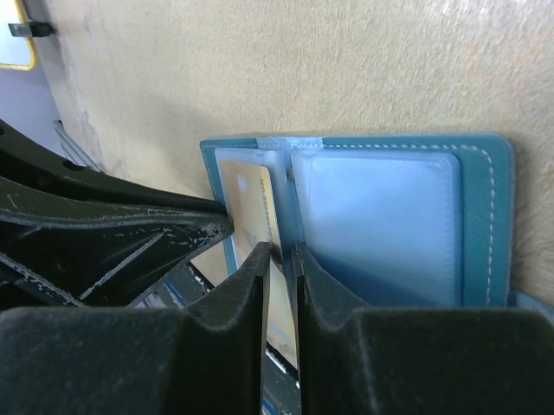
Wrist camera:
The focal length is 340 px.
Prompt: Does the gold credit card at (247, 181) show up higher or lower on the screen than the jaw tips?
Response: Higher.

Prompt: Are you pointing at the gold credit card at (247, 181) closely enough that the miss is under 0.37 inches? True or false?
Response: False.

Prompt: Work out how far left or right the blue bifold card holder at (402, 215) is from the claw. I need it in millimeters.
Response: 37 millimeters to the right.

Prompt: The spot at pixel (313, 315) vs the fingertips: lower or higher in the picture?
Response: Lower.

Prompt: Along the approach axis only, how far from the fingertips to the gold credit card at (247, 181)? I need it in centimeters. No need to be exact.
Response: 3 centimeters.

